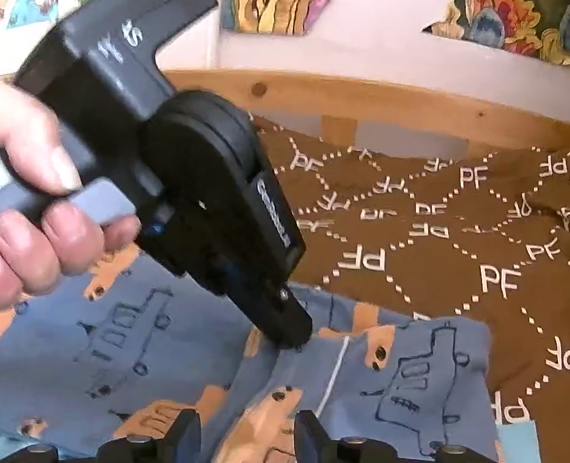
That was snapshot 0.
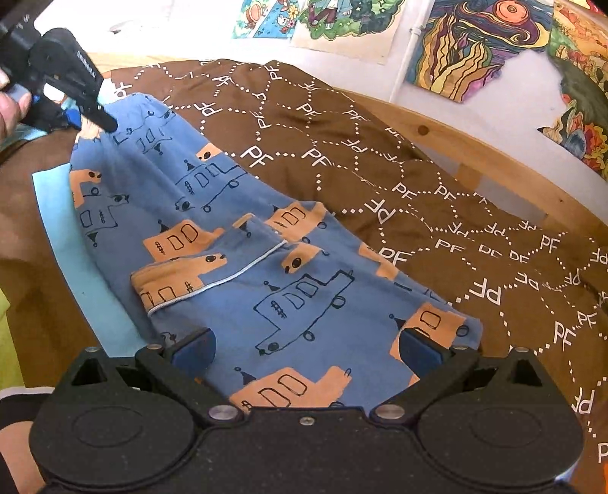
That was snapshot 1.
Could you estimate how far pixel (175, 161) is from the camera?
Depth: 25.5 centimeters.
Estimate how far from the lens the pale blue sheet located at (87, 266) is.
It's 17.6 centimeters away.
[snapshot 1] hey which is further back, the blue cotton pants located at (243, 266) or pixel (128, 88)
My answer is pixel (128, 88).
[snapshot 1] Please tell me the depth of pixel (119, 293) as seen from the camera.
17.0 centimeters, roughly.
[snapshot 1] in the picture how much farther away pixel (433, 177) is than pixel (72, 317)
Approximately 26.9 centimeters.
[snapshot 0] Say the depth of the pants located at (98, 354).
Roughly 25.5 centimeters from the viewpoint.
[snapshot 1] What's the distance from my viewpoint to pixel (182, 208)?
Depth: 24.5 centimeters.
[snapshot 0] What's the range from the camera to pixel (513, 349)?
Looks like 26.6 centimeters.
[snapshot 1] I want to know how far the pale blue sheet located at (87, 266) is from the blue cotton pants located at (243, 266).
That's roughly 13.0 centimeters.
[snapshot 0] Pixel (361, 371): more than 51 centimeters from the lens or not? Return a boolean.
false
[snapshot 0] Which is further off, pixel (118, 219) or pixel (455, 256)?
I'd go with pixel (455, 256).
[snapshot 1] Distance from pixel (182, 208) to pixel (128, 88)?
Best guess: 20.4 centimeters.
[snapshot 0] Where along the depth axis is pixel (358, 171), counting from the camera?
Maybe 51.9 centimeters.
